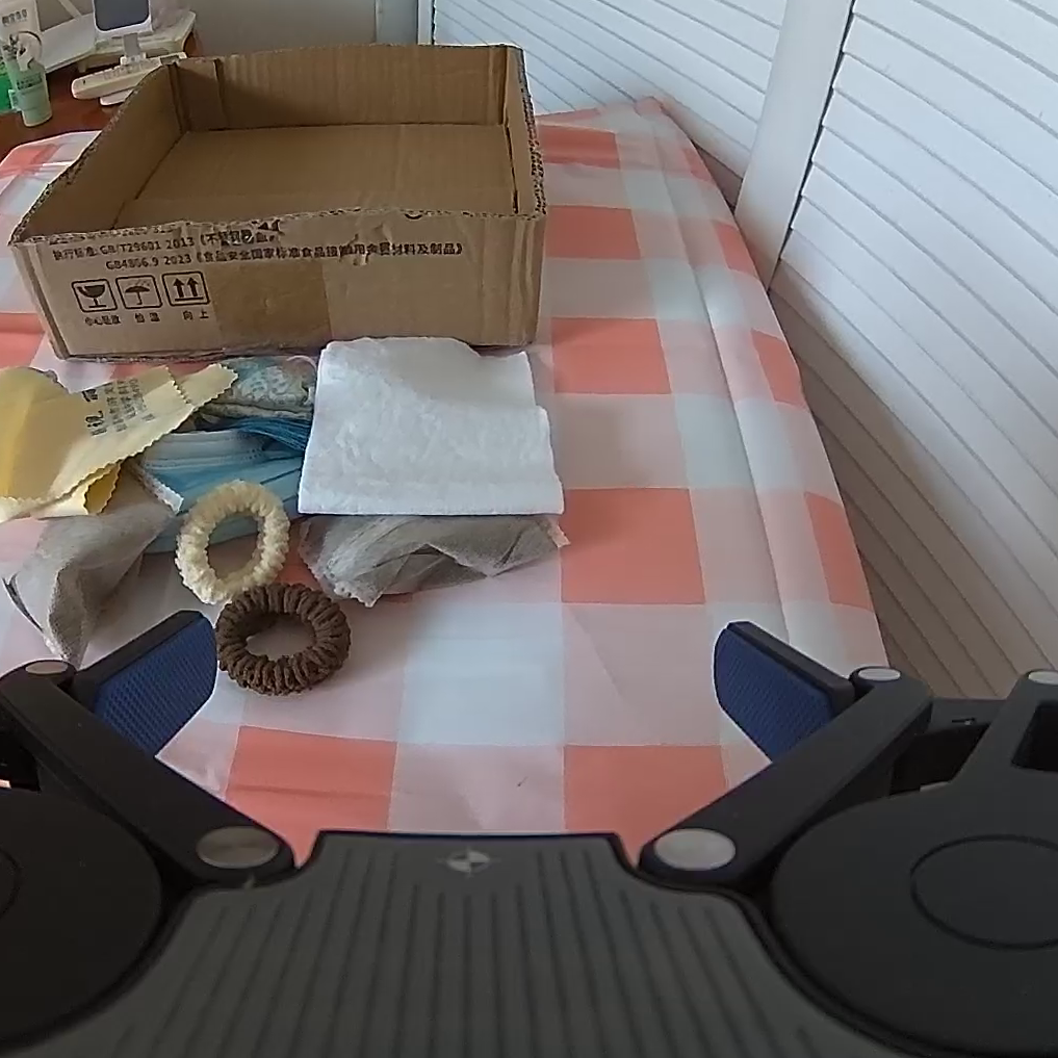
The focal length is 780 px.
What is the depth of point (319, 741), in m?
0.247
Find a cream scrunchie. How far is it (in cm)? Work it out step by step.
Position in the image: (236, 498)
Endpoints: (211, 491), (251, 587)
Apparent span = sqrt((251 - 211)^2 + (587 - 491)^2) = 104 px
Physical span: about 3.9 cm
Depth = focal length * physical span / apparent span = 780 * 3.9 / 104 = 29.2 cm
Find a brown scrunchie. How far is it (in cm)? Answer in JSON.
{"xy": [260, 605], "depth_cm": 26.7}
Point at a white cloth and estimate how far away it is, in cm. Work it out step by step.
Position in the image: (421, 422)
Endpoints: (311, 427), (548, 427)
Apparent span = 548 - 311 = 237 px
Physical span: about 9.7 cm
Depth = focal length * physical span / apparent span = 780 * 9.7 / 237 = 31.9 cm
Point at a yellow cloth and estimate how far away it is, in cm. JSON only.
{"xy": [46, 450], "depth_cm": 28.4}
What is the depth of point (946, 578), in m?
0.396
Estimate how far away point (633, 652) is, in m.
0.269
